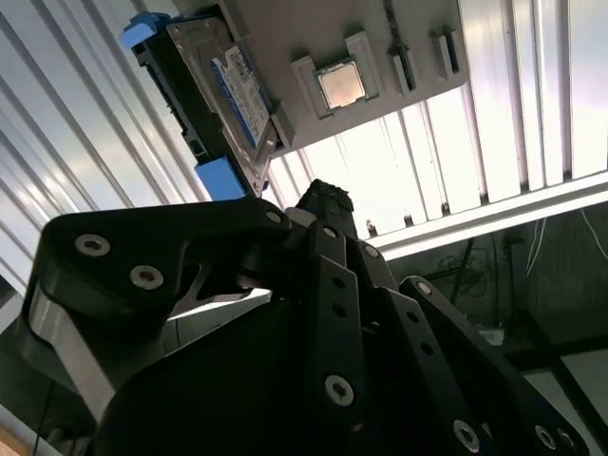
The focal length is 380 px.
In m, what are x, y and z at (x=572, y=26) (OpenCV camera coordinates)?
(0.221, -0.164, 0.305)

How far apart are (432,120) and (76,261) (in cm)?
34.3

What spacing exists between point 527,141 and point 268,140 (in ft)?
0.824

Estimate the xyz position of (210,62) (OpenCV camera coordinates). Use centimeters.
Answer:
(-5.3, -9.5, 21.8)

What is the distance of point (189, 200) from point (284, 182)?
0.350 feet

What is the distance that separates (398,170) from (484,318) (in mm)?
1451

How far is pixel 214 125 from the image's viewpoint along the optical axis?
0.203 metres

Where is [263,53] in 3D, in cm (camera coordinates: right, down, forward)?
(-3.3, -14.6, 31.7)

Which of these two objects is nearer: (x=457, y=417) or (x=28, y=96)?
(x=457, y=417)

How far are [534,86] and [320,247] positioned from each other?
0.325 meters

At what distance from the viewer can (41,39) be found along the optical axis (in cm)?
32.8

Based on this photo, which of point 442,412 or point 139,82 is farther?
point 139,82

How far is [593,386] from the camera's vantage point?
148.3cm

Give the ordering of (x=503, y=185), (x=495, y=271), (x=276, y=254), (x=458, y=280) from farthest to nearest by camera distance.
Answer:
(x=495, y=271), (x=458, y=280), (x=503, y=185), (x=276, y=254)

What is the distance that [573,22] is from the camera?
30.3 centimetres

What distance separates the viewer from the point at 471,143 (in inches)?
14.21

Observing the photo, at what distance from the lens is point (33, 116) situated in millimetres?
365

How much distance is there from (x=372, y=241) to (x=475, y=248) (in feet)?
3.728

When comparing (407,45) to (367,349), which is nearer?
(367,349)

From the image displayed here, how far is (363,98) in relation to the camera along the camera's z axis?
324 mm

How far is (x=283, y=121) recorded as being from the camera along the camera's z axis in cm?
33.0

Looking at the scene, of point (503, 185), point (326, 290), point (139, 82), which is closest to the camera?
point (326, 290)

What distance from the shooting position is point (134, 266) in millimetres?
73
